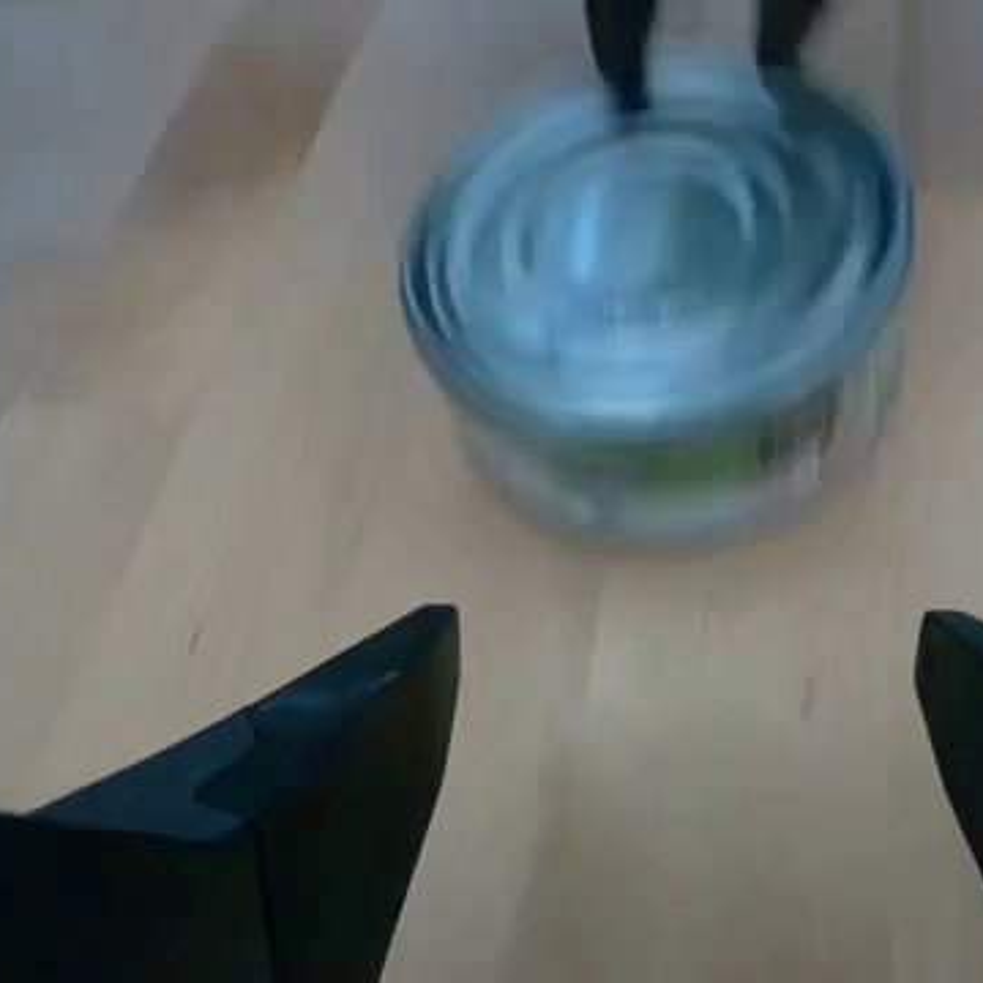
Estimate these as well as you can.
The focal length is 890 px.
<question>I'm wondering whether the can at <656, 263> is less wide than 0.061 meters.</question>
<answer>No.</answer>
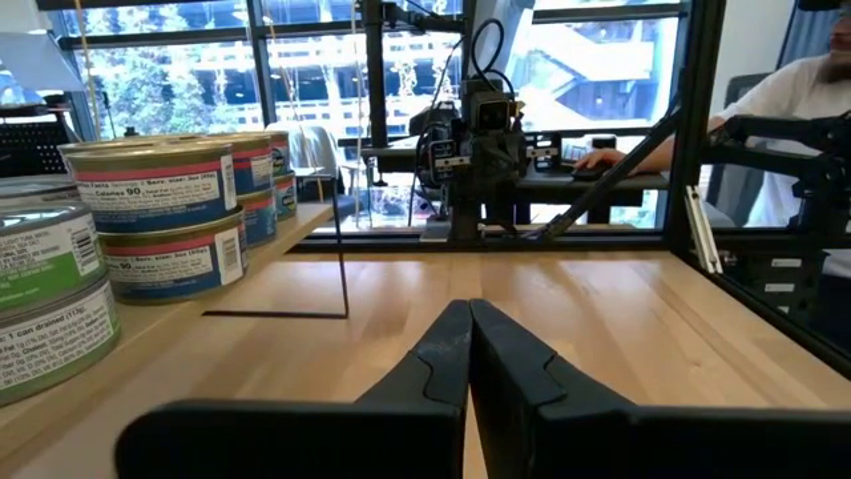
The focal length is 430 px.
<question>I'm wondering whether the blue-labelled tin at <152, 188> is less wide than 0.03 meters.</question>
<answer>No.</answer>
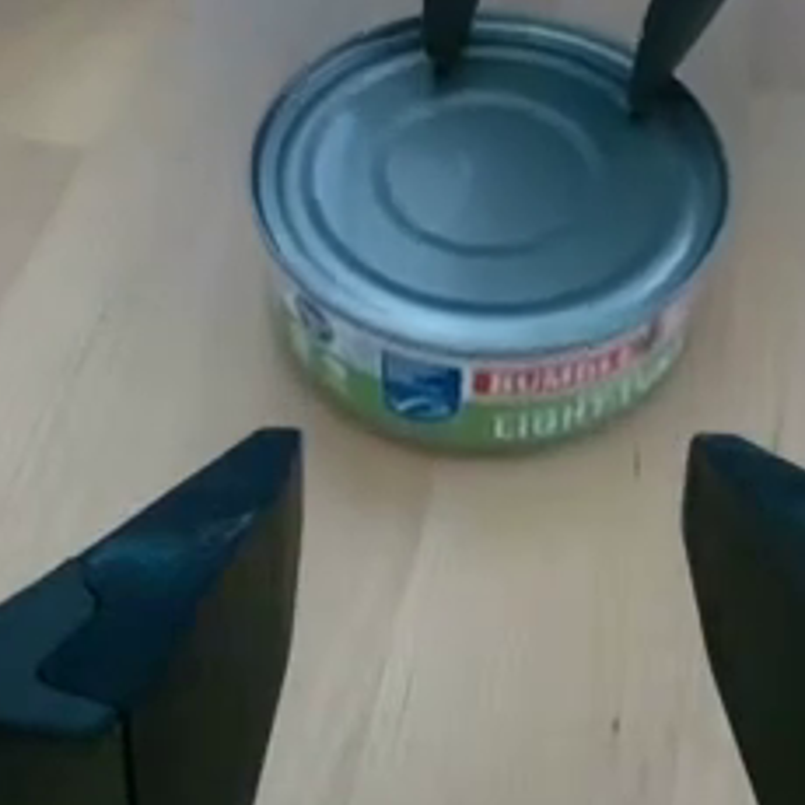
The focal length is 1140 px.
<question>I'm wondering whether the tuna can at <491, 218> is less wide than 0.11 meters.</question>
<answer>Yes.</answer>
